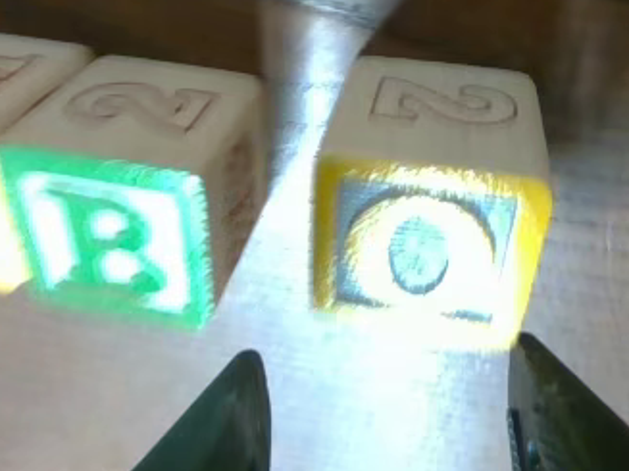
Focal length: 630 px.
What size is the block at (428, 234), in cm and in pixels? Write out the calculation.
Physical span ≈ 4.2 cm
Edges: (417, 340), (448, 63)
Span in pixels = √((448 − 417)² + (340 − 63)²) = 279 px
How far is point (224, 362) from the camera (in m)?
0.15
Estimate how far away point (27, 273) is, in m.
0.10
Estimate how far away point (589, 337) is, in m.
0.13
